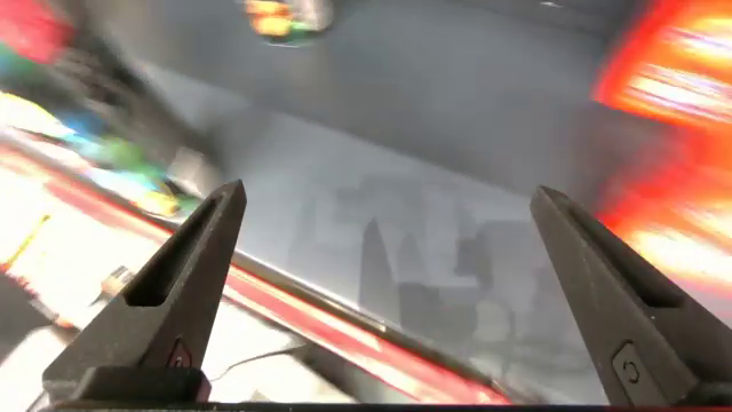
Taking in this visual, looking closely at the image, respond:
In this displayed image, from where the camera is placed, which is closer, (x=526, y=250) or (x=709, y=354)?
(x=709, y=354)

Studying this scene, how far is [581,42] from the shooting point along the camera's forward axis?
0.299m

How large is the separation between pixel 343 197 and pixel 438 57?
150 millimetres

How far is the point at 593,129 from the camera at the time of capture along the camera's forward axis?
271 mm

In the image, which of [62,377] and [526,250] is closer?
[62,377]

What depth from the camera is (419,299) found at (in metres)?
0.237

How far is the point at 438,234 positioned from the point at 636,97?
140mm

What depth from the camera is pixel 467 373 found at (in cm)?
21.6

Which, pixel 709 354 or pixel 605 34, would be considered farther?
pixel 605 34

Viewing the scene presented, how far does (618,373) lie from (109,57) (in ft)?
0.803

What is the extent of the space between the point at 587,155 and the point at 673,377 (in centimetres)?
23.2

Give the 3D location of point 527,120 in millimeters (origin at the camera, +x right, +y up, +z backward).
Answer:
(125, 64, -281)

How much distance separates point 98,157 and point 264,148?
0.388 ft

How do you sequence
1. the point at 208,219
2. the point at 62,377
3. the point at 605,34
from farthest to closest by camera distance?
1. the point at 605,34
2. the point at 208,219
3. the point at 62,377

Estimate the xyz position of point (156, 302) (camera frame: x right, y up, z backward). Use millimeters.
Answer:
(-45, -21, -83)

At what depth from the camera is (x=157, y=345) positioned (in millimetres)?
70

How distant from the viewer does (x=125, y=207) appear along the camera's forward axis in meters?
0.301

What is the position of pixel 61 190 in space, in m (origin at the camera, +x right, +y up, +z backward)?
(-0.257, 0.013, -0.322)

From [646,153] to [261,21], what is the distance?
34.4 centimetres

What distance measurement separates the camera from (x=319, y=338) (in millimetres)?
243

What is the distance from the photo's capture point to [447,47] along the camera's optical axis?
322 millimetres

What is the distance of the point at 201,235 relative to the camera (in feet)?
0.324

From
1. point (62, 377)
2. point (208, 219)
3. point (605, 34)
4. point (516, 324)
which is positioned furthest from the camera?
point (605, 34)
